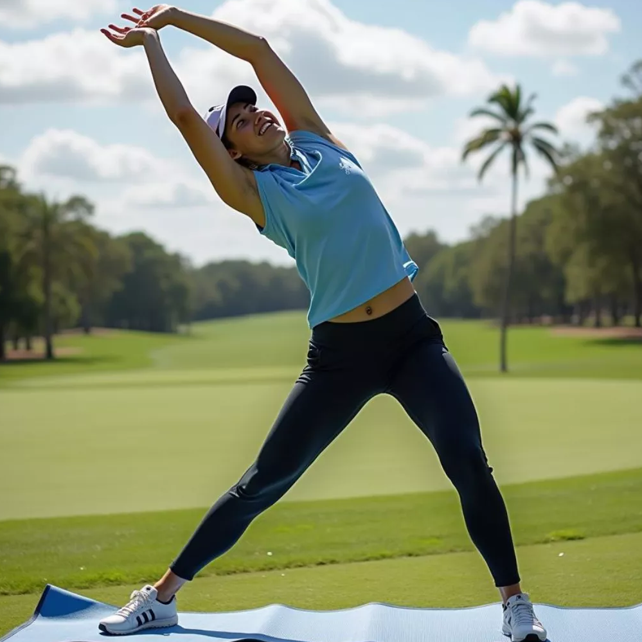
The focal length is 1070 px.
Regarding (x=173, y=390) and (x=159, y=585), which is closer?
(x=159, y=585)

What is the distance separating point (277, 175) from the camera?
412 cm

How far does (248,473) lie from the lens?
4304mm

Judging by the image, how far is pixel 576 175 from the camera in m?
53.0

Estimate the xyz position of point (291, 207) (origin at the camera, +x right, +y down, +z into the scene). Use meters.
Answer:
(-0.11, -0.42, 4.01)

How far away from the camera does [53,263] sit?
52.9 m

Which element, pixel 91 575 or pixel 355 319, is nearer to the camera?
pixel 355 319

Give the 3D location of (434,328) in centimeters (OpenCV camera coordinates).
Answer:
(45, 3, 422)

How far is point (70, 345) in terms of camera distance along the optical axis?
72.4m

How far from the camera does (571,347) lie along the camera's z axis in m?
54.2

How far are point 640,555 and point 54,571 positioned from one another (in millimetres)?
3019

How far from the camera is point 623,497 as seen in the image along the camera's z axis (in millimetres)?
7915

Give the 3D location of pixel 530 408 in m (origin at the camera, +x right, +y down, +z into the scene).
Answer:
(3.41, 1.42, 17.46)

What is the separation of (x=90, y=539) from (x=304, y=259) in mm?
3247

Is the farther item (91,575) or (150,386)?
(150,386)

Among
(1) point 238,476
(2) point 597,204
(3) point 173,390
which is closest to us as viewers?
(1) point 238,476

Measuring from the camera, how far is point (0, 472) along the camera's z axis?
33.8 ft

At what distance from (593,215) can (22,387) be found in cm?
3390

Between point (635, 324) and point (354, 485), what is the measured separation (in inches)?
2257

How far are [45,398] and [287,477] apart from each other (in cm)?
1840

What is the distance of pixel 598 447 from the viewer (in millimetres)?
11772

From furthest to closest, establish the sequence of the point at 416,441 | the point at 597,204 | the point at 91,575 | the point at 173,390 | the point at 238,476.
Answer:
the point at 597,204 → the point at 173,390 → the point at 416,441 → the point at 238,476 → the point at 91,575

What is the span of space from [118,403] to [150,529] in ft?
44.4
